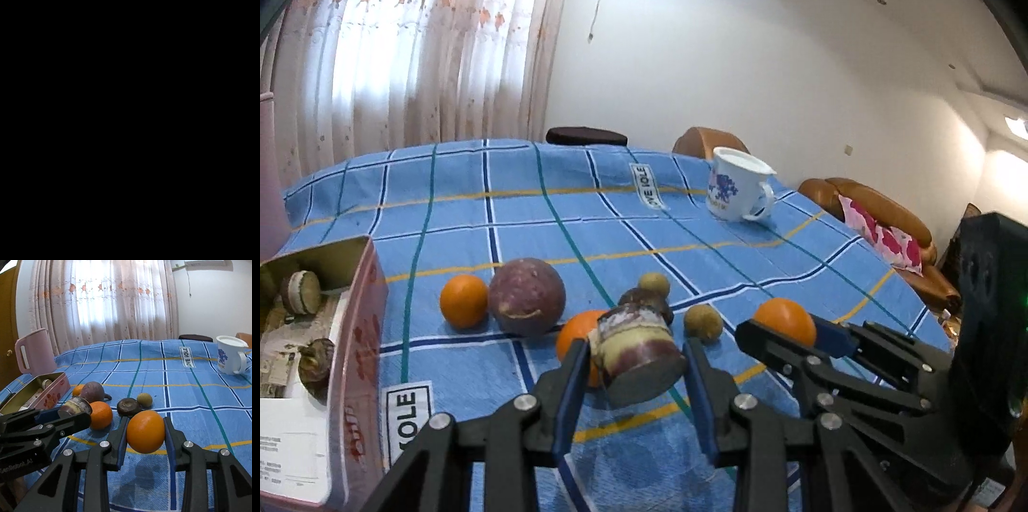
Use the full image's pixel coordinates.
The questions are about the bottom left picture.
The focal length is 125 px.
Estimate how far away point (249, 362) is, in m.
0.29
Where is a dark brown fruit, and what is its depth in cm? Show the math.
Position in the image: (127, 407)
Opposite edges: (118, 413), (137, 401)
Span in the image = √((137 − 118)² + (413 − 401)²) = 22 px
Physical span ≈ 3.5 cm
Distance from the camera = focal length × physical span ÷ span in the image = 125 × 3.5 ÷ 22 = 19.9 cm
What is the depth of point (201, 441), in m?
0.14
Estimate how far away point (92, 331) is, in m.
1.18
